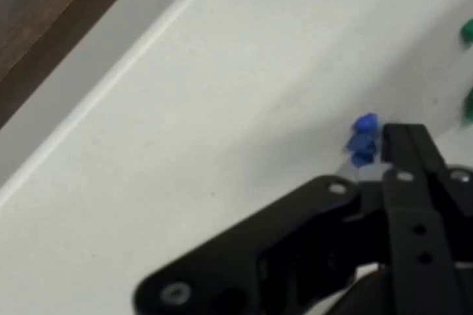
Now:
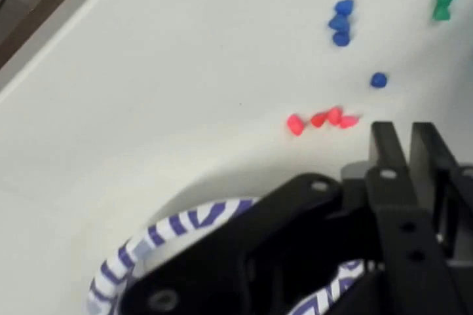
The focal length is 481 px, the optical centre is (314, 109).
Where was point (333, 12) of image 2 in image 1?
[351, 132]
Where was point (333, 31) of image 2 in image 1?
[351, 152]
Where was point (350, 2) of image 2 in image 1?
[371, 117]
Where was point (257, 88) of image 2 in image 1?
hidden
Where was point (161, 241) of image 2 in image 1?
out of view
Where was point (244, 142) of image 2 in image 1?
hidden
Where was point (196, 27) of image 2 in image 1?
[176, 178]
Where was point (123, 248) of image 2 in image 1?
out of view
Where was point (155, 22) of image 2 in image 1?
[119, 182]
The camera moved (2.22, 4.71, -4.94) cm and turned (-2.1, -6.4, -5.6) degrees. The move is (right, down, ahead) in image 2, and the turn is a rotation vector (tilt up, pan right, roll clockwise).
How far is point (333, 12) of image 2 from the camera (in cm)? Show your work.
Match in image 1: (351, 132)
Lens distortion: small
With the camera's turn undone = (351, 132) rotated by (2.1, 6.4, 5.6) degrees = (404, 121)
Shift in y = 121 - 12 = 109 px
Pixels from centre = 121 - 109 = 12 px
Depth = (focal length * move down - pixels from centre * move ahead) / shift = (481 * 4.71 - 12 * (-4.94)) / 109 = (2265.51 - (-59.28)) / 109 = 2324.79 / 109 = 21.3 cm
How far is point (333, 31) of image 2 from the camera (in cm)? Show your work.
Match in image 1: (351, 152)
Lens distortion: small
With the camera's turn undone = (351, 152) rotated by (2.1, 6.4, 5.6) degrees = (402, 141)
Shift in y = 141 - 31 = 110 px
Pixels from centre = 141 - 109 = 32 px
Depth = (focal length * move down - pixels from centre * move ahead) / shift = (481 * 4.71 - 32 * (-4.94)) / 110 = (2265.51 - (-158.08)) / 110 = 2423.59 / 110 = 22.0 cm
